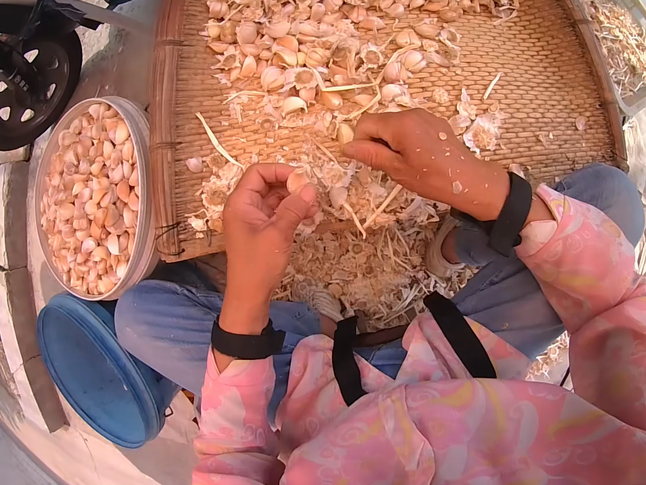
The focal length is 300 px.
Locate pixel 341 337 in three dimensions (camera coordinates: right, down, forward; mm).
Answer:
(25, 131, 399)

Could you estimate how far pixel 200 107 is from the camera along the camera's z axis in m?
0.323

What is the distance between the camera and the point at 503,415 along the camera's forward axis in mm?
174

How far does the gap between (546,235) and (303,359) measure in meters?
0.312

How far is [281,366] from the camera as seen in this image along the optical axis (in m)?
0.365

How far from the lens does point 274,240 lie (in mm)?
229

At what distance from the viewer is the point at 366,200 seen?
333 mm

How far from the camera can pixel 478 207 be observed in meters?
0.209

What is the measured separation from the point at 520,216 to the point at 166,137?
1.203 ft

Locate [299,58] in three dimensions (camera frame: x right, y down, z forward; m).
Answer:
(-0.033, -0.234, 0.326)

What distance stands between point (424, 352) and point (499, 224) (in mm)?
164

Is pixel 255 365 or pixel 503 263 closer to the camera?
pixel 255 365

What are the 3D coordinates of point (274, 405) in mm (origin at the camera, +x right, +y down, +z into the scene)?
(-70, 226, 368)

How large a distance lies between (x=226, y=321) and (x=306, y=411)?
0.177 meters

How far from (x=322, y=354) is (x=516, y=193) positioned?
29.8cm

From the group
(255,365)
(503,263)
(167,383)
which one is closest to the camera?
(255,365)

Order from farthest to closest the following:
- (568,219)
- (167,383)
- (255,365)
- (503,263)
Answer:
(167,383) → (503,263) → (255,365) → (568,219)

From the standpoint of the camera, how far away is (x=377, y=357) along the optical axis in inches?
13.18

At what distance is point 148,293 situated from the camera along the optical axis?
366mm

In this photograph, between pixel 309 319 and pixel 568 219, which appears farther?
pixel 309 319

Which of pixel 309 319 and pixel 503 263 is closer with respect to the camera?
pixel 503 263

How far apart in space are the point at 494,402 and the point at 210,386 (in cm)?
25.2

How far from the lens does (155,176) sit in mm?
302
